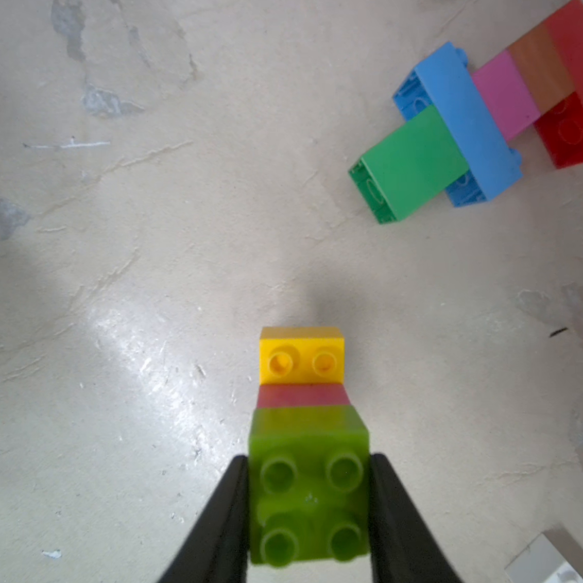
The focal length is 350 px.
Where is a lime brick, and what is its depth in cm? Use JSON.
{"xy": [308, 500], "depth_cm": 8.3}
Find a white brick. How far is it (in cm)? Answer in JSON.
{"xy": [554, 570], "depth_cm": 19.7}
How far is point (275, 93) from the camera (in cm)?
17.6
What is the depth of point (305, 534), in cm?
8.2
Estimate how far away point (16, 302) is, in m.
0.175
